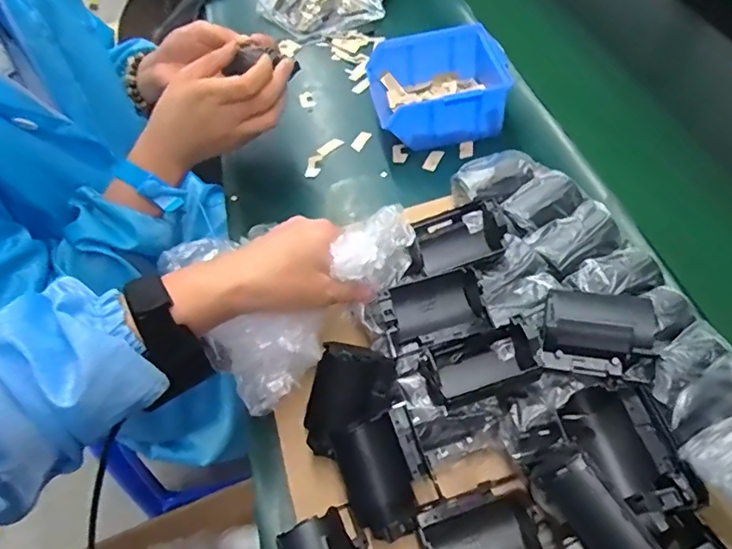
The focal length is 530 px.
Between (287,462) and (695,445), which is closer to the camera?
(695,445)

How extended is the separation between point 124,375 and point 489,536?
0.232m

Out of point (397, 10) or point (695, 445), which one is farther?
point (397, 10)

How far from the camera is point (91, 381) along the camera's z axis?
0.929ft

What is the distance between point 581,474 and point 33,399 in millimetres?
282

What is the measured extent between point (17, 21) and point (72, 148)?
118 millimetres

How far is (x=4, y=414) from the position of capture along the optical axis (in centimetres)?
27.6

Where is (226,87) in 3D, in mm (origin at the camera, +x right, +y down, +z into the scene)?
(-123, -165, 472)

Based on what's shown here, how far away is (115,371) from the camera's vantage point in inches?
11.32

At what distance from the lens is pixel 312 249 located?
36.0 cm

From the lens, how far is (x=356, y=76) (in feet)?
2.187

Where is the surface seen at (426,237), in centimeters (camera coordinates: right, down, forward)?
(4.8, -2.9, 42.0)

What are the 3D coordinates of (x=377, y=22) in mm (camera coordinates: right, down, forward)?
(15, -334, 705)

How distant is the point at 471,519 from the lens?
1.063 ft

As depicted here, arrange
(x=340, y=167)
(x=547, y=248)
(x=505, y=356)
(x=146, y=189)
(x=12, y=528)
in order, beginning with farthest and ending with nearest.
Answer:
1. (x=12, y=528)
2. (x=340, y=167)
3. (x=146, y=189)
4. (x=547, y=248)
5. (x=505, y=356)

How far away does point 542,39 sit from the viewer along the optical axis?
1099mm

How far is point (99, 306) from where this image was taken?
30.8 centimetres

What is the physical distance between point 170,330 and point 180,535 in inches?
27.71

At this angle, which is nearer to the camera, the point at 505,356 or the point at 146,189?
the point at 505,356

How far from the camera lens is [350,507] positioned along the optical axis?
348 mm

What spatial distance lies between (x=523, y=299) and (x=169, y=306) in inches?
9.42

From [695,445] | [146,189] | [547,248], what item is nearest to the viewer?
[695,445]

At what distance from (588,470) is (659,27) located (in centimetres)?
115.3
